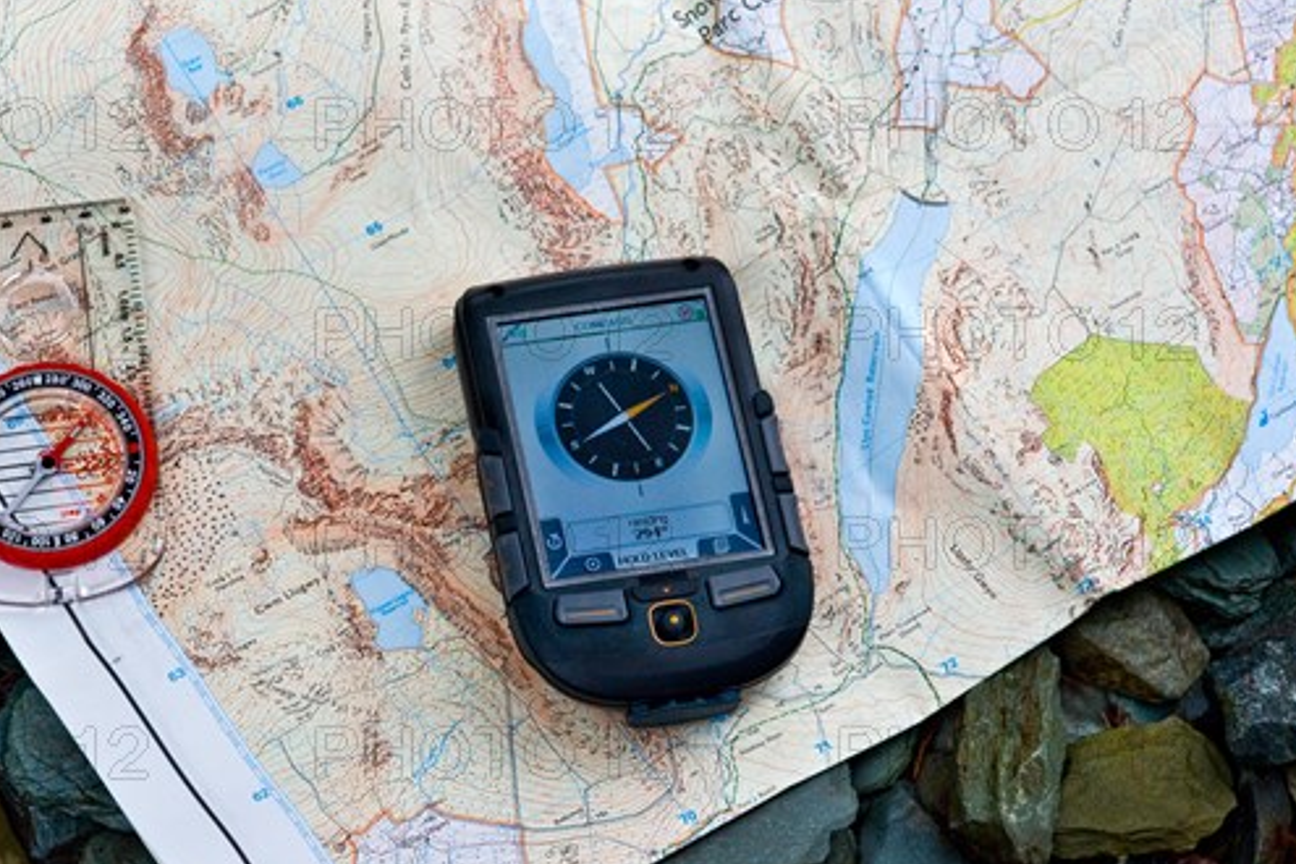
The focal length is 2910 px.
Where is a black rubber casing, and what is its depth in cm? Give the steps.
Location: (514, 532)
Opposite edges: (561, 276), (702, 710)
Apparent size = √((702 - 561)² + (710 - 276)²) = 456 px
Real size ≈ 12.8 cm
Distance = focal length × real size / apparent size = 2910 × 12.8 / 456 = 81.7 cm
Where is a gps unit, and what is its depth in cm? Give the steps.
Location: (634, 485)
Opposite edges: (572, 276), (702, 716)
Apparent size = √((702 - 572)² + (716 - 276)²) = 459 px
Real size ≈ 13.1 cm
Distance = focal length × real size / apparent size = 2910 × 13.1 / 459 = 83.1 cm
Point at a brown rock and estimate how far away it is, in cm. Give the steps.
Location: (1142, 792)
Opposite edges: (1059, 815), (1229, 768)
Apparent size = √((1229 - 1059)² + (815 - 768)²) = 176 px
Real size ≈ 5.1 cm
Distance = focal length × real size / apparent size = 2910 × 5.1 / 176 = 84.3 cm
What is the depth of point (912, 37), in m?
0.89
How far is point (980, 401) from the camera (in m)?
0.87
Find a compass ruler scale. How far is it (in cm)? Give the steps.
Location: (45, 399)
Opposite edges: (30, 210), (66, 598)
Apparent size = √((66 - 30)² + (598 - 210)²) = 390 px
Real size ≈ 11.2 cm
Distance = focal length × real size / apparent size = 2910 × 11.2 / 390 = 83.6 cm
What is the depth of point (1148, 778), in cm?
83.9
